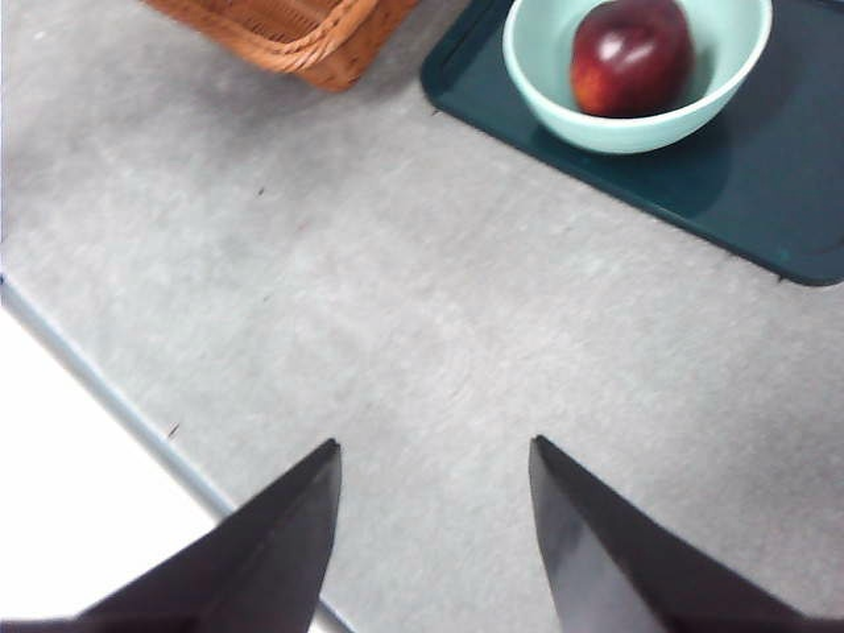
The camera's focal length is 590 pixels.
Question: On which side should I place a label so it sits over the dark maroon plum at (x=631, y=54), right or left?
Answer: Right.

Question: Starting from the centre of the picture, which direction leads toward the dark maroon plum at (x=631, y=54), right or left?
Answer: Right.

